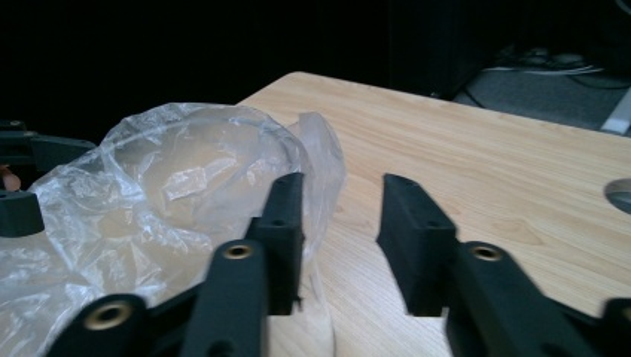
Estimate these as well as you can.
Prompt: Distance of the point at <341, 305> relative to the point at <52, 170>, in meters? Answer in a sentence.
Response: The segment joining the point at <52, 170> and the point at <341, 305> has a length of 0.23 m.

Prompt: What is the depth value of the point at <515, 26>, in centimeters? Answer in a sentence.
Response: The camera is separated from the point at <515, 26> by 180 cm.

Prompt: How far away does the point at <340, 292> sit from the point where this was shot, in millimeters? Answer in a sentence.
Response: Looking through the camera, the point at <340, 292> is about 269 mm away.

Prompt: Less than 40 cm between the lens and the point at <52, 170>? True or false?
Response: true

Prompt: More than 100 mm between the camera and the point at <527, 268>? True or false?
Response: true

